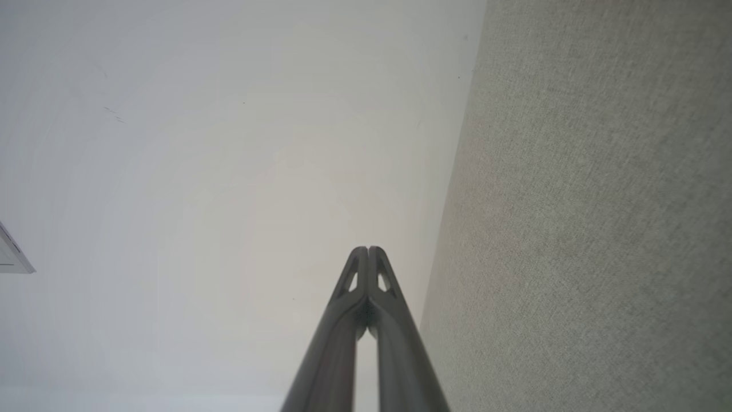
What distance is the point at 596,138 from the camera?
147 millimetres

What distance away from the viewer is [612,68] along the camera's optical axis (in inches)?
5.38

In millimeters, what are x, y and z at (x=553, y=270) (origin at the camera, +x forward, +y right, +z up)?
(177, 120, -41)

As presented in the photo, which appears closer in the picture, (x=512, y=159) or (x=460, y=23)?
(x=512, y=159)

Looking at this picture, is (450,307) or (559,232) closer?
(559,232)

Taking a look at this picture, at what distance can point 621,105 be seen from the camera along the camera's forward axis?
132 millimetres

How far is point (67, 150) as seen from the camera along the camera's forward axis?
0.561 meters

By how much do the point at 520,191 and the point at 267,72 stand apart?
499 mm

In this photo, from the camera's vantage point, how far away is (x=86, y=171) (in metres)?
0.581

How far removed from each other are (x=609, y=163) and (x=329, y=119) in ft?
1.643

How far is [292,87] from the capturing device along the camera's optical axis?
547 mm

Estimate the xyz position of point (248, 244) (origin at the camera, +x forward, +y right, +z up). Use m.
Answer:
(0.676, -0.275, -0.092)

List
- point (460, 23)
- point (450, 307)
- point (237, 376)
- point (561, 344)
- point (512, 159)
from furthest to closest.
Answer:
point (237, 376) > point (460, 23) > point (450, 307) > point (512, 159) > point (561, 344)

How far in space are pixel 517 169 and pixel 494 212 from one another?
48 millimetres

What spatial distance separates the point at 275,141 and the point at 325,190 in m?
0.149

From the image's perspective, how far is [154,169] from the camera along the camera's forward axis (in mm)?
589

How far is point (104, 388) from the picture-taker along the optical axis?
868 mm

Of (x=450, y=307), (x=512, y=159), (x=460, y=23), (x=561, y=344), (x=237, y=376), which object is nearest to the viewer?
(x=561, y=344)

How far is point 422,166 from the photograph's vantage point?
62.3 cm

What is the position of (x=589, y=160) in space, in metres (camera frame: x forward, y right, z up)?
(0.151, 0.122, 0.025)

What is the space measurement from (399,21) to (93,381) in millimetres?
1331

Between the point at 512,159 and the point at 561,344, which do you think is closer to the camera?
the point at 561,344

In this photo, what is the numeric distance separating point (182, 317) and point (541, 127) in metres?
0.912
